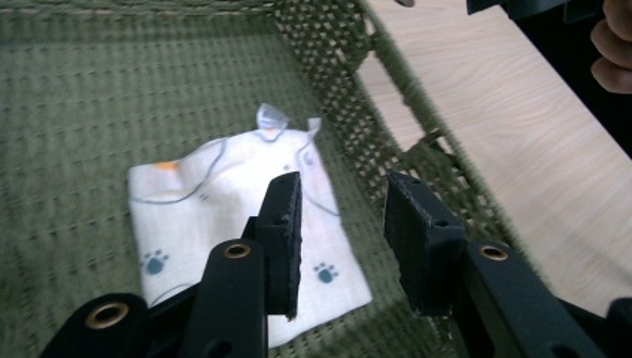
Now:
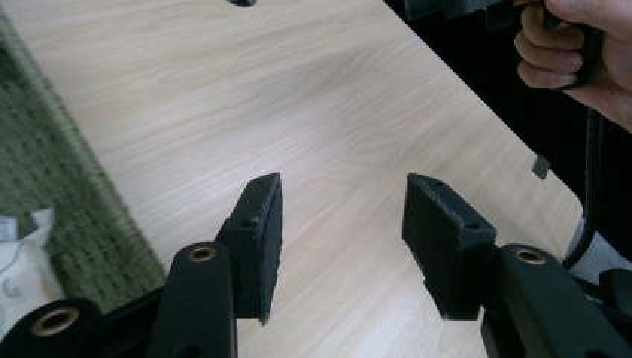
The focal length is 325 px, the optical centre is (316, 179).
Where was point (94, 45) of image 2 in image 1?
hidden
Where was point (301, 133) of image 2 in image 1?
[451, 111]
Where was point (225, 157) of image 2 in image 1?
[400, 116]
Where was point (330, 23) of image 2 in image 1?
[469, 29]
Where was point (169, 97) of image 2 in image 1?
hidden
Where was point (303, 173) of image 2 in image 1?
hidden
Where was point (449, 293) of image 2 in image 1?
on the gripper
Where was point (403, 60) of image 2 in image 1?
[527, 70]
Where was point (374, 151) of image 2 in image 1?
[505, 137]
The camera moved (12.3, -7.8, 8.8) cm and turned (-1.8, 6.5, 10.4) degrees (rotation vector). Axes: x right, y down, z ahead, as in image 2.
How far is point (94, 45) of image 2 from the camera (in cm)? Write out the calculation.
Same point in image 1: hidden, so can't triangulate
Estimated depth ~ 30.2 cm
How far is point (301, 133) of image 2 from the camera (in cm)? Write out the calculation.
Same point in image 1: (451, 111)
Lens distortion: small
Without the rotation = (451, 111) rotated by (1.8, -6.5, -10.4) degrees = (396, 84)
Shift in x = 396 - 301 = 95 px
Pixels from centre = 396 - 316 = 80 px
Depth = (focal length * move right - pixels from centre * move ahead) / shift = (325 * 12.3 - 80 * 8.8) / 95 = (3997.5 - 704) / 95 = 3293.5 / 95 = 34.7 cm
